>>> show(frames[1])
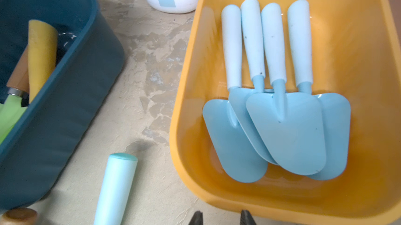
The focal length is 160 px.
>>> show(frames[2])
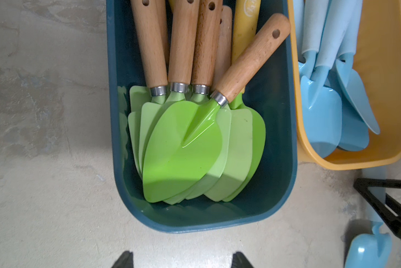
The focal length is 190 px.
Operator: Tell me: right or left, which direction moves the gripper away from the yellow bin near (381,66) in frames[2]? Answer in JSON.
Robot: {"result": "left"}
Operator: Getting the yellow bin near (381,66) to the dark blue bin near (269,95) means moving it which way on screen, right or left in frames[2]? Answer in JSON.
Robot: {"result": "left"}
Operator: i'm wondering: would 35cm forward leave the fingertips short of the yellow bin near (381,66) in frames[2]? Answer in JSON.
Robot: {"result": false}
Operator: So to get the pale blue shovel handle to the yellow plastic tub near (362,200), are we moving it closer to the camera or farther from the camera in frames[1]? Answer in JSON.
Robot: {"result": "closer"}
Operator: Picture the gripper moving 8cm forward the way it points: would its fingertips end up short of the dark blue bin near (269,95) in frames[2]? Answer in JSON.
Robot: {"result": true}
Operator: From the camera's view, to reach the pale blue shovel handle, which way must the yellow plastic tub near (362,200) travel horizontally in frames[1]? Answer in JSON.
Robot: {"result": "left"}
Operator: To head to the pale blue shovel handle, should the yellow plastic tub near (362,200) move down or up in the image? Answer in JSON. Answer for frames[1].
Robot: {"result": "up"}
